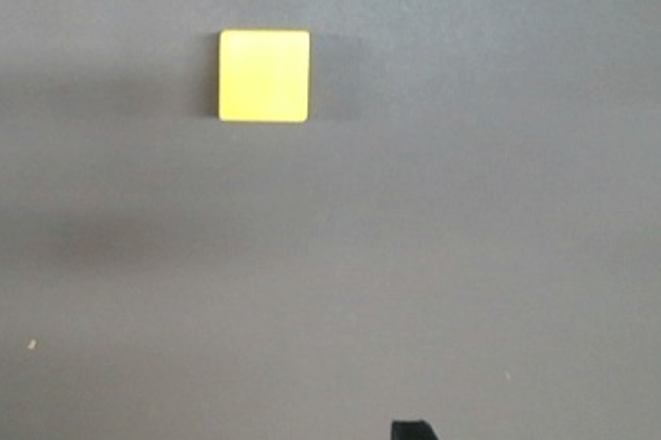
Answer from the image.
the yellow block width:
49 mm
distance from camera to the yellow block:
412 mm
